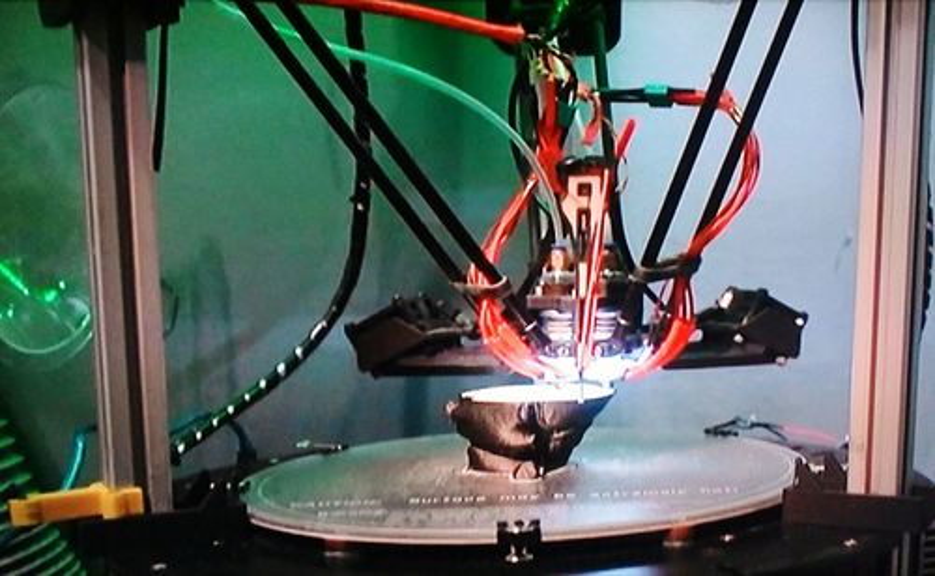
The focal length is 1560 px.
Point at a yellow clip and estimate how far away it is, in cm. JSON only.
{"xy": [75, 505], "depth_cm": 76.1}
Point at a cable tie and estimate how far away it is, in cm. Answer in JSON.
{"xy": [666, 270], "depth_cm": 82.6}
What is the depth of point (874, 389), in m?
0.777
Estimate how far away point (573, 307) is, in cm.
82.4
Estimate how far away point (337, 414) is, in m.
1.146
